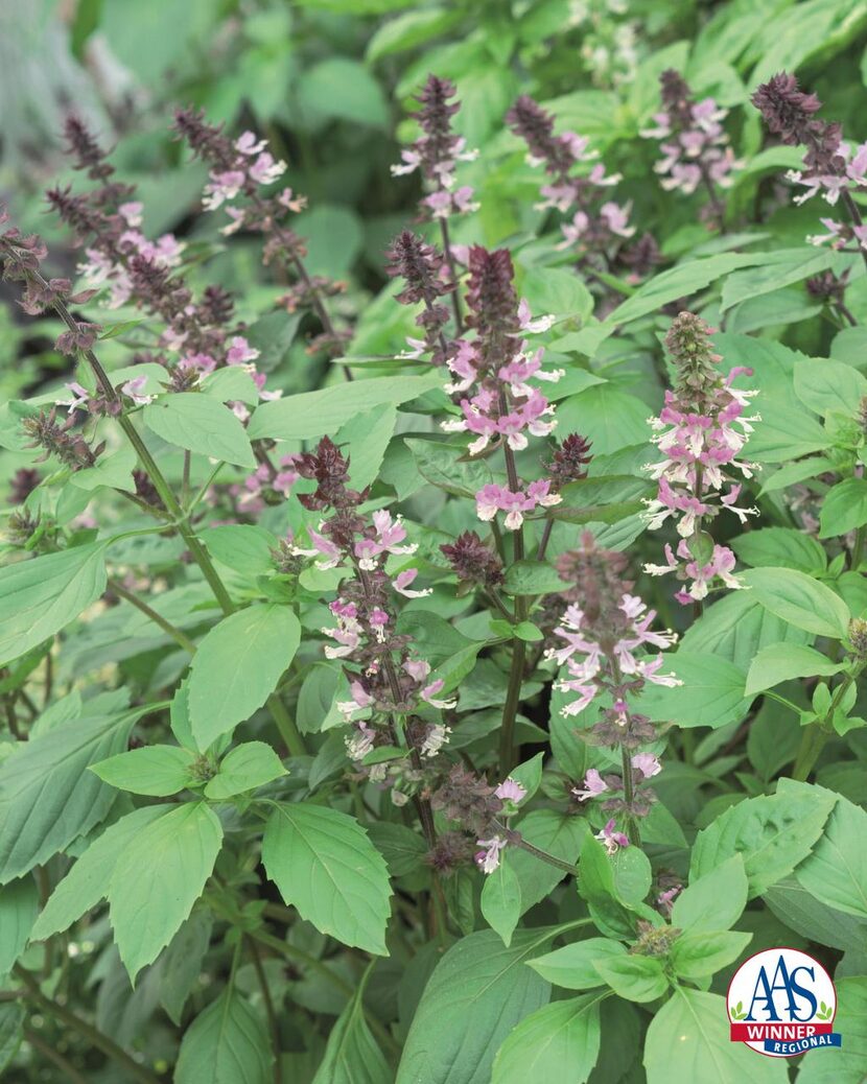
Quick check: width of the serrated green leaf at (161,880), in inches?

Something like 1.1in.

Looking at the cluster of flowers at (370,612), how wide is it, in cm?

Roughly 3.5cm.

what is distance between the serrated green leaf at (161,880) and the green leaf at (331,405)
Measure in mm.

Somewhere around 176mm.

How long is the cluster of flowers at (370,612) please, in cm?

About 10.9cm.

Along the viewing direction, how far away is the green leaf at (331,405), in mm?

That's 597mm.

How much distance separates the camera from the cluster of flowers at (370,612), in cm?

Roughly 52.9cm from the viewpoint.

